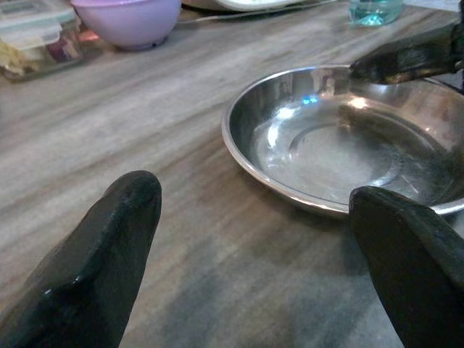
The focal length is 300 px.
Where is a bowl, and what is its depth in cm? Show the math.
Location: (131, 25)
Edges: (86, 25), (175, 25)
Size in pixels = 175 - 86 = 89 px
Actual size: about 10.5 cm
Depth = focal length * actual size / size in pixels = 300 * 10.5 / 89 = 35.4 cm
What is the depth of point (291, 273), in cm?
12.8
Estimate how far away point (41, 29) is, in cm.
31.7
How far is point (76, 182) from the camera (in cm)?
18.6
